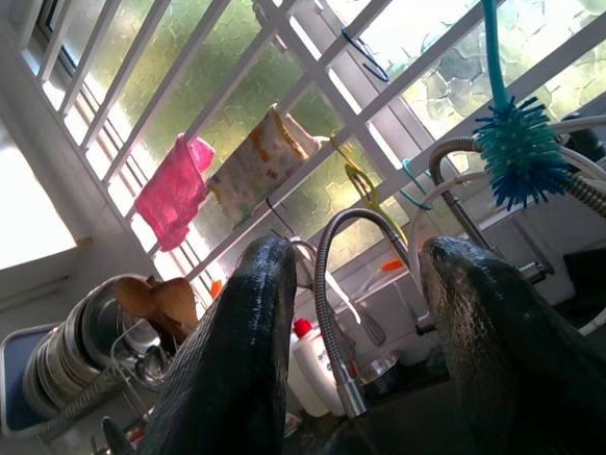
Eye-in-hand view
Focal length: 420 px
Input: depth from camera for the blue brush @ (516,147)
[1] 0.692 m
[2] 1.005 m
[3] 0.328 m
[4] 0.477 m
Output: 3
Input: Find the distance between the spot at (257,7) and the camera.
[1] 1.461 m
[2] 0.669 m
[3] 3.192 m
[4] 0.306 m
Output: 2
Input: How far would I have to move to get from the spot at (377,251) to the blue brush @ (516,147) in a straight line?
[1] 0.405 m
[2] 0.649 m
[3] 1.039 m
Output: 1
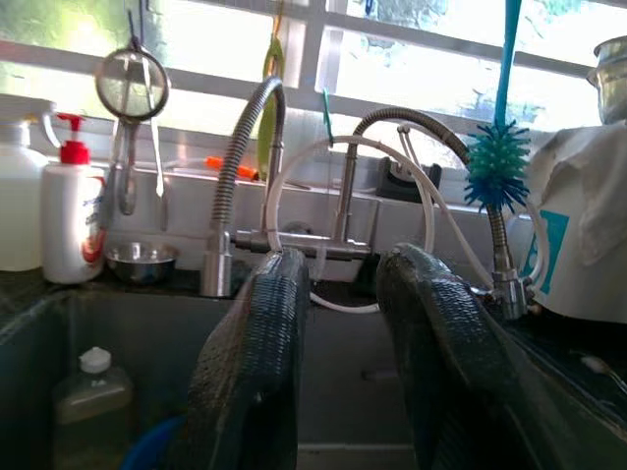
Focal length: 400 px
Input: depth from camera for the spot at (94,257)
[1] 0.301 m
[2] 0.462 m
Output: 2
Input: Find the distance between the red-pump bottle @ (73,220) and the camera.
[1] 0.724 m
[2] 0.430 m
Output: 2
Input: How far would I have to move to get from the red-pump bottle @ (73,220) to the spot at (65,74) in a straight line?
[1] 0.113 m
[2] 0.188 m
Output: 2
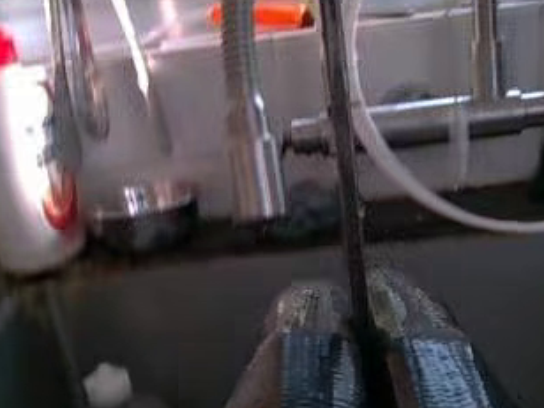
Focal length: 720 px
Input: depth from camera for the spot at (161,378)
[1] 0.133 m
[2] 0.068 m
[3] 0.506 m
[4] 0.259 m
Output: 3
Input: Find the distance between the spot at (105,244) and the camera.
[1] 0.267 m
[2] 0.507 m
[3] 0.141 m
Output: 2
Input: How far would I have to move to get from the spot at (59,138) to the spot at (317,290) in a straight line?
[1] 0.724 m
[2] 0.442 m
Output: 2
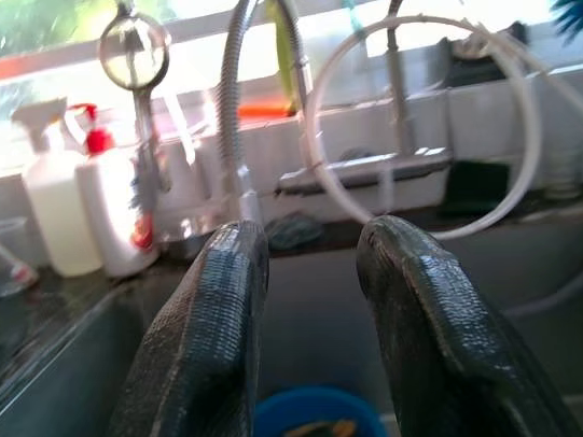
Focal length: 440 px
Input: depth from camera for the blue bowl @ (314,422)
[1] 0.483 m
[2] 0.931 m
Output: 1
Input: Find the distance between the spot at (572,293) and the camera.
[1] 0.884 m
[2] 0.444 m
Output: 2
Input: How far would I have to move to get from the blue bowl @ (314,422) to the spot at (416,244) in a straight line?
[1] 0.693 m
[2] 0.307 m
[3] 0.461 m
[4] 0.205 m
Output: 3
